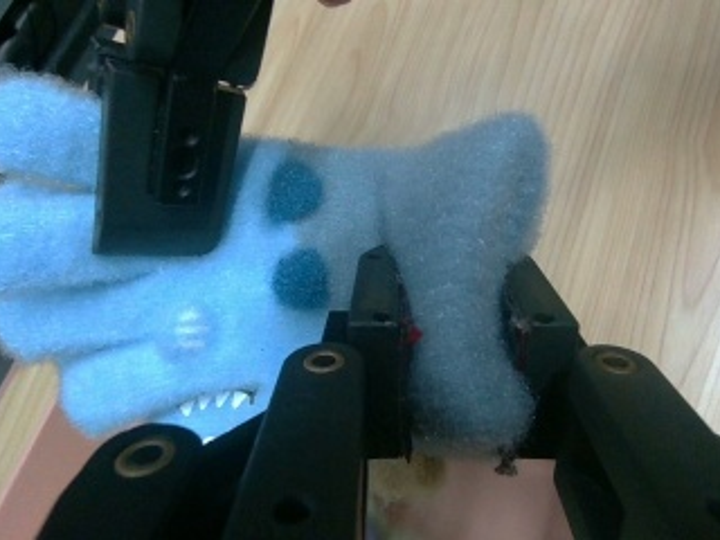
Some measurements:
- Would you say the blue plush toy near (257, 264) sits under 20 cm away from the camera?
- Yes
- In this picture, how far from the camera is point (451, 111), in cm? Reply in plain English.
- Somewhere near 28.1 cm.
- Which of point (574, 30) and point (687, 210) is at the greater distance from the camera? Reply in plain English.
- point (574, 30)
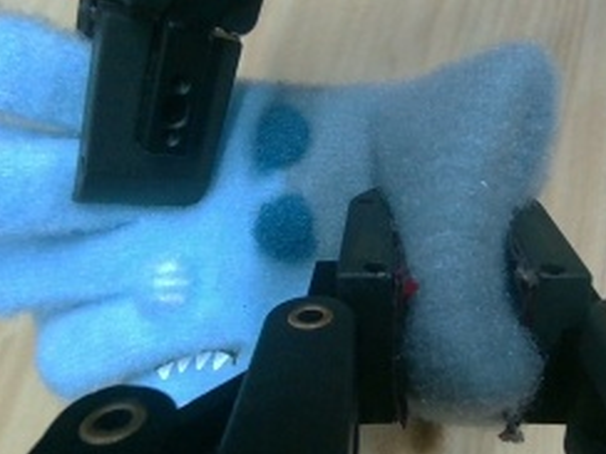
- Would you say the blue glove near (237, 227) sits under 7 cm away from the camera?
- No
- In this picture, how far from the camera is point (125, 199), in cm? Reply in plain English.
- Somewhere near 11.0 cm.
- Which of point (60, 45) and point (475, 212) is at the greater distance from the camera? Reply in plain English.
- point (60, 45)
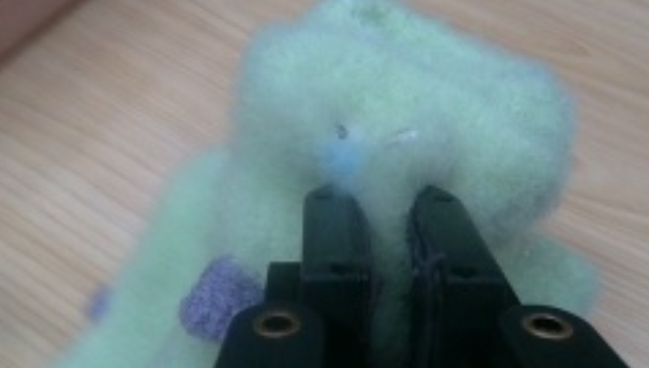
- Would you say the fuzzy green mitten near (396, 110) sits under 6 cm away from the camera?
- No
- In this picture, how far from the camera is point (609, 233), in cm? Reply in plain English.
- Somewhere near 22.3 cm.
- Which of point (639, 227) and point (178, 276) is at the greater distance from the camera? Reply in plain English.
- point (639, 227)
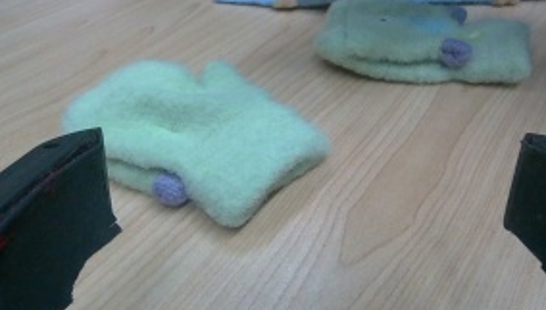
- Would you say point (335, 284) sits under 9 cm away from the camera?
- No
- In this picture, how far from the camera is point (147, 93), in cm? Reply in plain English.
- Somewhere near 19.6 cm.
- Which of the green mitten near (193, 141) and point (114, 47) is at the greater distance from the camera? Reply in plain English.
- point (114, 47)
